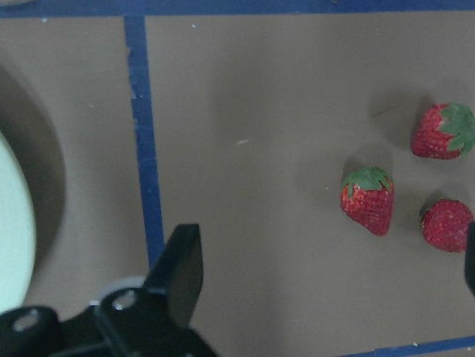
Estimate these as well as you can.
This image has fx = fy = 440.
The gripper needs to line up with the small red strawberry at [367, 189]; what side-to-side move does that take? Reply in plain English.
With respect to the gripper tips, the lateral displacement of the small red strawberry at [367, 189] is 22 millimetres to the right.
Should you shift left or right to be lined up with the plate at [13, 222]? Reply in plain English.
To center on the plate, the arm must translate left.
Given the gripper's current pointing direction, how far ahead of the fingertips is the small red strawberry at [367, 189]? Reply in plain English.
In the pointing direction, the distance still to close between the jaws and the small red strawberry at [367, 189] is 78 millimetres.
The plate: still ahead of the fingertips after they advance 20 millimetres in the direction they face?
yep
